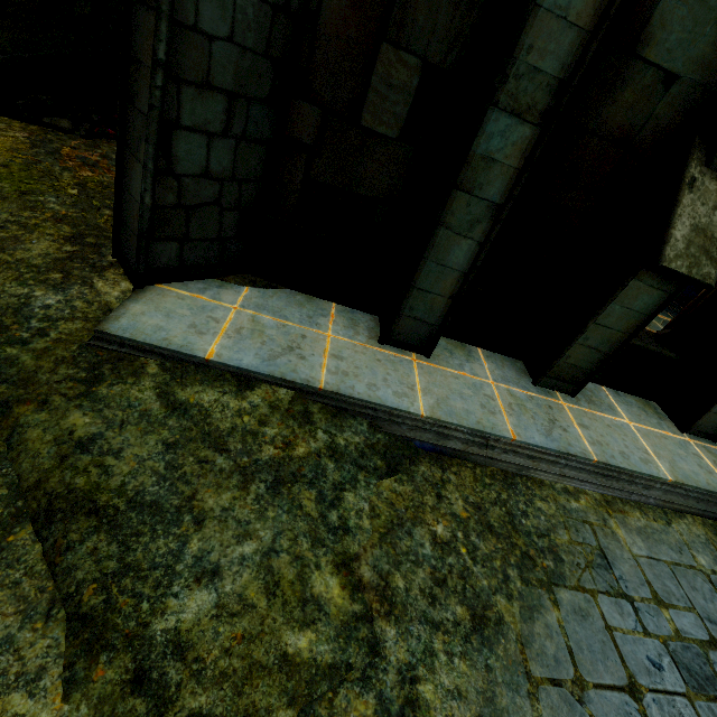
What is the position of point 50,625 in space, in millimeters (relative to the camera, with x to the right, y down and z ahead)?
(-1681, 1461, 1960)

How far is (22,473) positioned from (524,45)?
5.04 meters

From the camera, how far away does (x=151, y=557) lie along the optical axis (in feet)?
7.38

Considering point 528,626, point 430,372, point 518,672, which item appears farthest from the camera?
point 430,372

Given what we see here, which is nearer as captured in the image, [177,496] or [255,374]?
[177,496]

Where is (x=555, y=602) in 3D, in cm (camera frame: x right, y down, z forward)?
(167, 207, 304)

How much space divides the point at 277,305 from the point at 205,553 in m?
2.85

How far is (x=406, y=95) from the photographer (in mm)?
3605

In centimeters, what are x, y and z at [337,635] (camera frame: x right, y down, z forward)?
(-13, 179, 232)

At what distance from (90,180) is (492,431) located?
20.5ft

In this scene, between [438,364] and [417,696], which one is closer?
[417,696]

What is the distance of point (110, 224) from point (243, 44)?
272cm

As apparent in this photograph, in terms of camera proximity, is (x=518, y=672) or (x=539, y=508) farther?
(x=539, y=508)

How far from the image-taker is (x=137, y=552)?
2.25 meters

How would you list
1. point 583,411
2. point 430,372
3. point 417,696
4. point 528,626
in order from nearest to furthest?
point 417,696 → point 528,626 → point 430,372 → point 583,411

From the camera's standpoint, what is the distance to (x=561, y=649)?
277cm

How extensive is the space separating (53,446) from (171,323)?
1.47 metres

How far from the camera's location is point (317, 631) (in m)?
2.28

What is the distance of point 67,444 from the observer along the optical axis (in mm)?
2578

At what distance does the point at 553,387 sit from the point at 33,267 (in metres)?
6.38

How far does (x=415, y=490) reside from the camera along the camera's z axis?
3418mm

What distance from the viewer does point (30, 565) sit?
2.12 m

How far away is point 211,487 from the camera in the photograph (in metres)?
2.68
